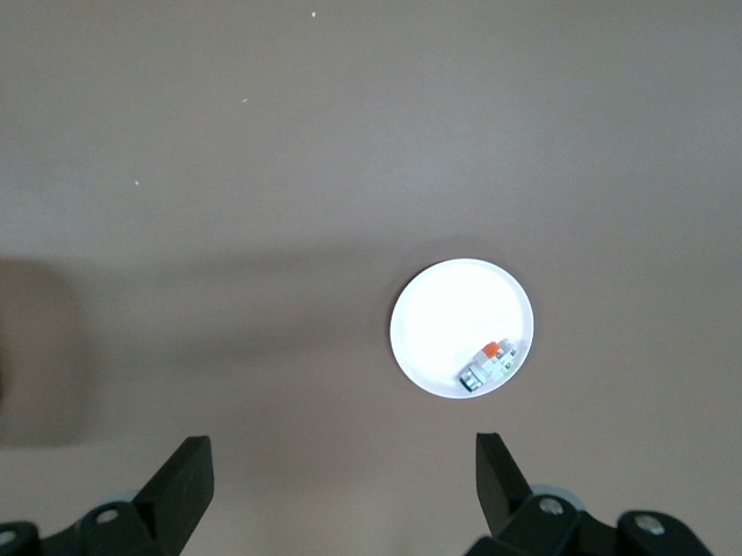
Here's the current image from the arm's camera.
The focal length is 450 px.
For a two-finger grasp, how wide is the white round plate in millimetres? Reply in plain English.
My estimate is 186 mm.

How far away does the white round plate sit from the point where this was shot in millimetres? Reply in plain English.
Close to 583 mm.

